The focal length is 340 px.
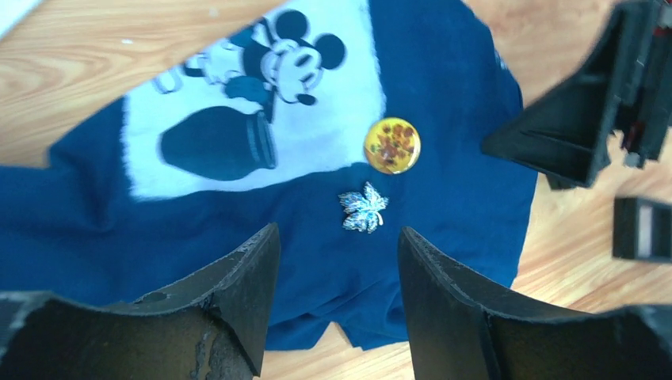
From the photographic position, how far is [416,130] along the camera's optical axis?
0.29 meters

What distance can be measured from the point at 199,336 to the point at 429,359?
6.6cm

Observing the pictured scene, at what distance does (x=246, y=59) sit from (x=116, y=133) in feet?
0.34

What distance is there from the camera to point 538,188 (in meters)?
0.35

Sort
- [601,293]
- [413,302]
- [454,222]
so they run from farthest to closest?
1. [601,293]
2. [454,222]
3. [413,302]

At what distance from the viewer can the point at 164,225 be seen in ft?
0.72

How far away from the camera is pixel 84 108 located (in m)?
0.23

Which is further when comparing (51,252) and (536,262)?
(536,262)

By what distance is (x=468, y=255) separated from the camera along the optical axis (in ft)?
0.97

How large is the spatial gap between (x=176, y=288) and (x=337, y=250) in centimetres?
18.5

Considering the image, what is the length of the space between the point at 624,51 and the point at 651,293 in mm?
361

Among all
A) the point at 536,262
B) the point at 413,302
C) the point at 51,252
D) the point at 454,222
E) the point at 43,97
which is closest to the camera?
the point at 413,302

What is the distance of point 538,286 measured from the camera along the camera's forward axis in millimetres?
340

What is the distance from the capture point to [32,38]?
221 millimetres

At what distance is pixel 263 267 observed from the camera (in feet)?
0.38

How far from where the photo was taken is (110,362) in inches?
1.73

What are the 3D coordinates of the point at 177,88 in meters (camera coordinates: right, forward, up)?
(-0.116, 0.239, 0.074)

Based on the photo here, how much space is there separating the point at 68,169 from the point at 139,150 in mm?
39

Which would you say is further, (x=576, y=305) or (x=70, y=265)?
(x=576, y=305)

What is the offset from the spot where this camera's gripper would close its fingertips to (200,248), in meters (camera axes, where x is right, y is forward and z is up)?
(-0.091, 0.072, -0.018)

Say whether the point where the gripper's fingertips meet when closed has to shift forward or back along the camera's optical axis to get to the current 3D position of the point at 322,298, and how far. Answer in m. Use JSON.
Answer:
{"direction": "forward", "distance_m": 0.098}

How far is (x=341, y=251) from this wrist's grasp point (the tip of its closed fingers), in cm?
11.6

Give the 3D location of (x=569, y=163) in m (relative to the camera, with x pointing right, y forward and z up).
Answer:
(0.146, 0.218, 0.019)

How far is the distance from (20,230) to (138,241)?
5.9cm

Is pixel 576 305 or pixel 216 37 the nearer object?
pixel 216 37

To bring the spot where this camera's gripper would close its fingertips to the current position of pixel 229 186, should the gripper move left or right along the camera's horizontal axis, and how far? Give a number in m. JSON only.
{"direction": "left", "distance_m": 0.076}

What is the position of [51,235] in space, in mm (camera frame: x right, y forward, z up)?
(-170, 198, -25)
